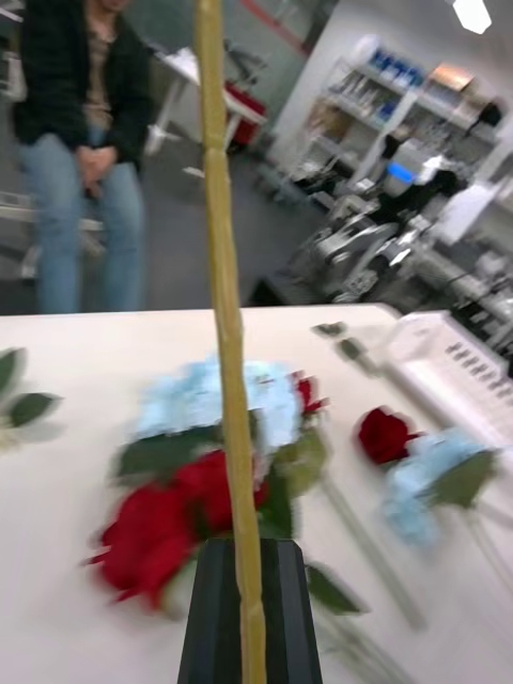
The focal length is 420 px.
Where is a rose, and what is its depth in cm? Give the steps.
Location: (379, 435)
Endpoints: (364, 417), (404, 457)
Apparent size = √((404 − 364)² + (457 − 417)²) = 57 px
Real size ≈ 7.6 cm
Depth = focal length × real size ÷ apparent size = 420 × 7.6 ÷ 57 = 56.0 cm
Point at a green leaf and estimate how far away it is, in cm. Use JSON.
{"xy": [24, 409], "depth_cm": 35.8}
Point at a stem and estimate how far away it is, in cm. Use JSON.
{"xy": [337, 499], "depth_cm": 50.2}
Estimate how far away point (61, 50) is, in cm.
130.4
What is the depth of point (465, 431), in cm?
77.0
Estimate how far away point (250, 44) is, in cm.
528.2
